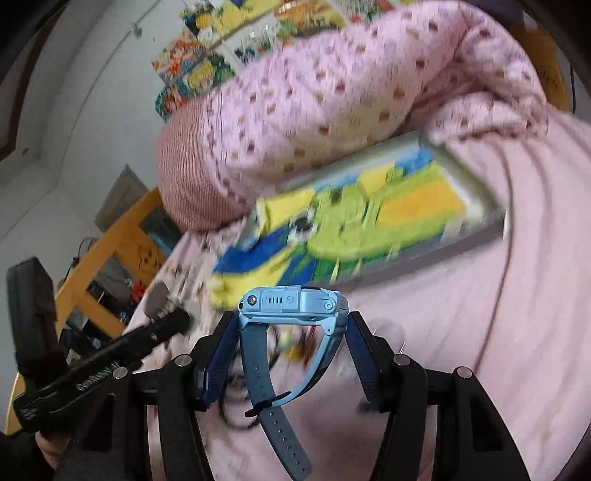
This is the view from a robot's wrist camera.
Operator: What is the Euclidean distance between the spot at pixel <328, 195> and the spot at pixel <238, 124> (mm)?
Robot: 232 mm.
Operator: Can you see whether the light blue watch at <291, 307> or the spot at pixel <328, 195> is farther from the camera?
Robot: The spot at pixel <328, 195>.
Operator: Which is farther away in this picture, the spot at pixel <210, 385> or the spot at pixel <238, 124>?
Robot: The spot at pixel <238, 124>.
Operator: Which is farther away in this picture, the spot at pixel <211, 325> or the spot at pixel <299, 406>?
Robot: The spot at pixel <211, 325>.
